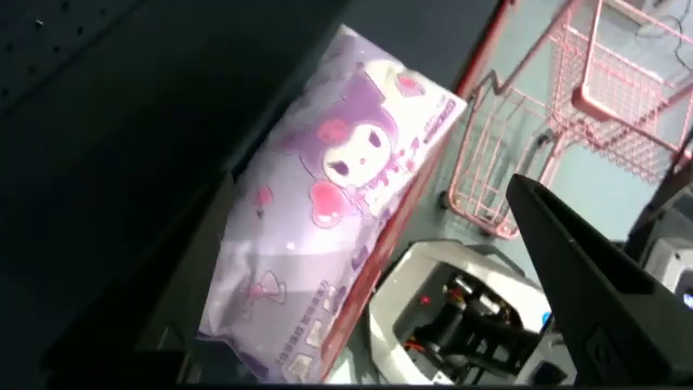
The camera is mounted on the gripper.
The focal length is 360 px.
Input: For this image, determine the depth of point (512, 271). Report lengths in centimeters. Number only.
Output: 116.0
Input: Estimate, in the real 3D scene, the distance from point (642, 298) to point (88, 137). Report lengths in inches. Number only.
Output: 13.6
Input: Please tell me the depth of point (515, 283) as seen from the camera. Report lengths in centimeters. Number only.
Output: 112.4
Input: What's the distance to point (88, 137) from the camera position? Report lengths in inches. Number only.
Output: 11.0
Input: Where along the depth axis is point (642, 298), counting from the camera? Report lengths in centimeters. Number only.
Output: 7.7
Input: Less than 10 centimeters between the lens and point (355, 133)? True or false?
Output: false
